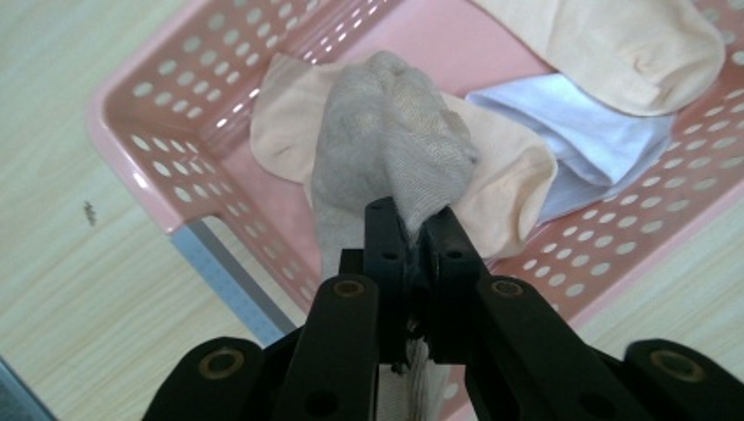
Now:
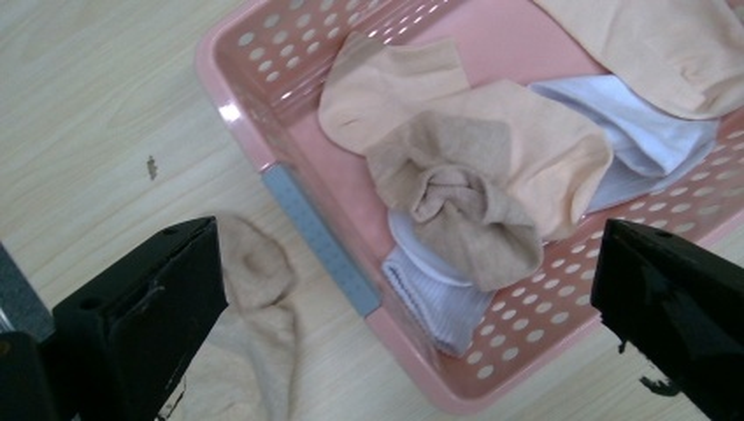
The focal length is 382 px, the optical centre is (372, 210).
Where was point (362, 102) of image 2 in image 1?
[294, 128]
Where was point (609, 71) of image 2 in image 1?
[556, 69]
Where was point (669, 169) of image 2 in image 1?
[616, 178]
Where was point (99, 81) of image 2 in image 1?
[23, 129]
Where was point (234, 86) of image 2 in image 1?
[135, 144]
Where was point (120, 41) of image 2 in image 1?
[38, 84]
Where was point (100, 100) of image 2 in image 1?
[28, 149]
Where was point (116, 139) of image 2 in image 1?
[50, 187]
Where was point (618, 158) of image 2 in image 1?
[566, 166]
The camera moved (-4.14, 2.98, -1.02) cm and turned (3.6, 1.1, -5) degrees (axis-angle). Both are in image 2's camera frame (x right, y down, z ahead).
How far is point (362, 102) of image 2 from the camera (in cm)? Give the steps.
In image 1: (294, 128)
Lens distortion: small
With the camera's turn undone = (294, 128) rotated by (-3.6, -1.1, 5) degrees = (294, 146)
Disparity in x = 294 - 362 = -68 px
Pixels from centre = 294 - 372 = -78 px
Depth = (focal length * move right - pixels from centre * move ahead) / disparity = (382 * (-4.14) - (-78) * (-1.02)) / (-68) = (-1581.48 - 79.56) / (-68) = -1661.04 / (-68) = 24.4 cm
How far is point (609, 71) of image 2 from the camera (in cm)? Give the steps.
In image 1: (556, 69)
Lens distortion: small
With the camera's turn undone = (556, 69) rotated by (-3.6, -1.1, 5) degrees = (554, 112)
Disparity in x = 554 - 609 = -55 px
Pixels from centre = 554 - 372 = 182 px
Depth = (focal length * move right - pixels from centre * move ahead) / disparity = (382 * (-4.14) - 182 * (-1.02)) / (-55) = (-1581.48 - (-185.64)) / (-55) = -1395.84 / (-55) = 25.4 cm
